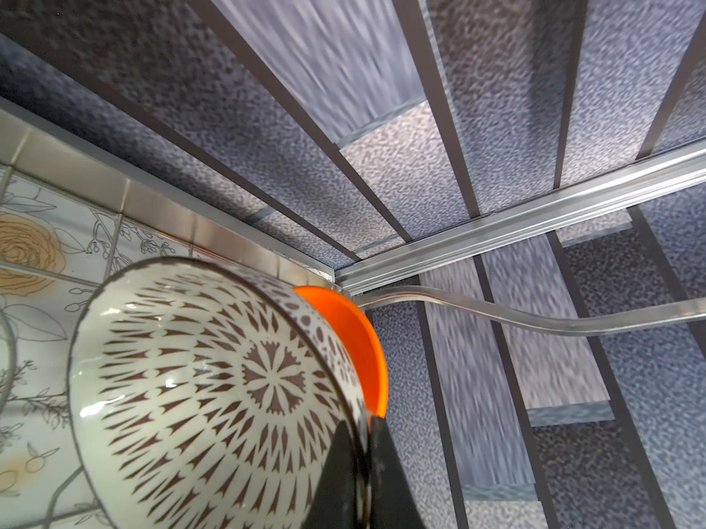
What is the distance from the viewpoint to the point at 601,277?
1.098 feet

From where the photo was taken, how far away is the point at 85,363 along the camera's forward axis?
0.112 meters

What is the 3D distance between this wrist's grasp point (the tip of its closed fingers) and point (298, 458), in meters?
0.041

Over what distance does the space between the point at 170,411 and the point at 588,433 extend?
1.259 feet

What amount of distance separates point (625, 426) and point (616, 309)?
0.112 m

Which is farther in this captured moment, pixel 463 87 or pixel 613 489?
pixel 613 489

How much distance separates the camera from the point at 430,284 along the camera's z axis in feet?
1.429

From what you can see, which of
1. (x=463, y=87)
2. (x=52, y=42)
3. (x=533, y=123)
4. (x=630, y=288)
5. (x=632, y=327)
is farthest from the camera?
(x=630, y=288)

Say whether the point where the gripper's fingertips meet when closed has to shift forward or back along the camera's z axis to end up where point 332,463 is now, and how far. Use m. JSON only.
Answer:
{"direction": "back", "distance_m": 0.021}

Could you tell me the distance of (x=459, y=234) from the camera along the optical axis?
0.398m

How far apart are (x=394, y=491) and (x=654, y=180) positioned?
1.374 feet

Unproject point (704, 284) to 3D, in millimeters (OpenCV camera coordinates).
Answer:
(355, 19, 291)

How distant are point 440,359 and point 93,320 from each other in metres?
0.374

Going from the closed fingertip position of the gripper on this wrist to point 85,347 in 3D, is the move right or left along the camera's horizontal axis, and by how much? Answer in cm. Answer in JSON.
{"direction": "left", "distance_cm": 10.2}

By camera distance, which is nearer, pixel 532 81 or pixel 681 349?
pixel 532 81

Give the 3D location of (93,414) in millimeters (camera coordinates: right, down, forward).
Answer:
(-98, 53, 113)

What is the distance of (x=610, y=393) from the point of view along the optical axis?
30.3 cm

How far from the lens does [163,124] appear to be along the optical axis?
212 millimetres

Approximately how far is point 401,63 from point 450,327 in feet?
1.010

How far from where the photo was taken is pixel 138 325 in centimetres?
11.9

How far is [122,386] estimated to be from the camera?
120 millimetres

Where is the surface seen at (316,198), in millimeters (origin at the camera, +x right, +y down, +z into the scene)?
(-38, -65, 313)

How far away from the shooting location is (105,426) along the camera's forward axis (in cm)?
11.5

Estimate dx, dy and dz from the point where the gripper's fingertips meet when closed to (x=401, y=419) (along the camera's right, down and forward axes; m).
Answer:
(0.065, 0.147, 0.308)

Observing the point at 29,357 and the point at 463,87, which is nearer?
the point at 29,357

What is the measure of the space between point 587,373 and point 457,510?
0.208 metres

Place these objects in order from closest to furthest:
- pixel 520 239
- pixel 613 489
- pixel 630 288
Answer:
pixel 613 489
pixel 630 288
pixel 520 239
